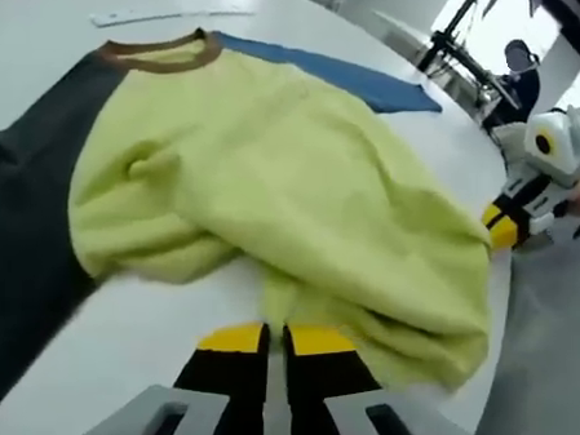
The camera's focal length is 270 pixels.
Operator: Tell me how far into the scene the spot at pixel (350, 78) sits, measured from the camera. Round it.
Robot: I'd say 13 inches.
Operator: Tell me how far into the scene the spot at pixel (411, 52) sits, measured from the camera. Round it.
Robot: I'd say 69 inches.
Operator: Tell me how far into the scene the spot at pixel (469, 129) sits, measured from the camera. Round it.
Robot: I'd say 20 inches.
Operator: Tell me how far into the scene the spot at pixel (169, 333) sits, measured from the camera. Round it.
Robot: I'd say 4 inches.
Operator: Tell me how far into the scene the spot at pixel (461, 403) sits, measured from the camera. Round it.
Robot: I'd say 5 inches.
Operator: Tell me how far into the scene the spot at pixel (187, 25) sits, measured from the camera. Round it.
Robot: I'd say 11 inches.
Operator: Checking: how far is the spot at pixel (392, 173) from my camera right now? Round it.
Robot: 8 inches from the camera.
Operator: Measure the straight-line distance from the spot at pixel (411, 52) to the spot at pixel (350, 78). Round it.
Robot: About 79 inches, straight-line.
